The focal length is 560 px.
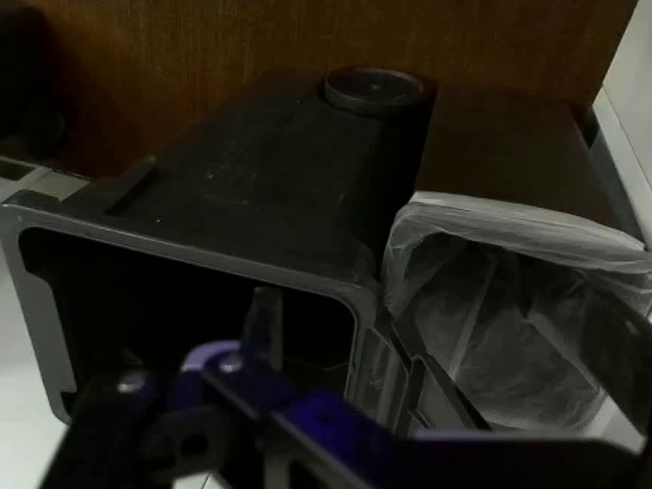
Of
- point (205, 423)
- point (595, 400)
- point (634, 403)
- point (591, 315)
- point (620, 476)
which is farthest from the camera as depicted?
point (595, 400)

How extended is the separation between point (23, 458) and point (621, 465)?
3.960ft

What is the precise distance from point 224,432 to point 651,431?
3.08 inches

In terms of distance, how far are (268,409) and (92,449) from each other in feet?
0.095

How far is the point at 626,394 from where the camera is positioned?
13.6cm

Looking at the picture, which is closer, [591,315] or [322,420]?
[322,420]

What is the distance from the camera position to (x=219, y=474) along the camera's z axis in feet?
0.378

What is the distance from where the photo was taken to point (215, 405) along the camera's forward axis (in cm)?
11.1

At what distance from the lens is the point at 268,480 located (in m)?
0.098

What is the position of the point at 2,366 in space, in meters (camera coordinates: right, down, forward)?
(-0.706, 0.267, 1.211)

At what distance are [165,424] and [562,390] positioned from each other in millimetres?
807

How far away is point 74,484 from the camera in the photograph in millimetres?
83

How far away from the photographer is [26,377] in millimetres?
1191

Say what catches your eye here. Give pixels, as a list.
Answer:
- bin (260, 186)

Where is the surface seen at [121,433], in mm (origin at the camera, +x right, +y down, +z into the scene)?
(-35, 32, 94)

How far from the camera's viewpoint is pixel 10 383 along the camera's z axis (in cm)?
117.8

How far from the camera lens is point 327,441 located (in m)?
0.086

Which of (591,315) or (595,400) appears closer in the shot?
(591,315)
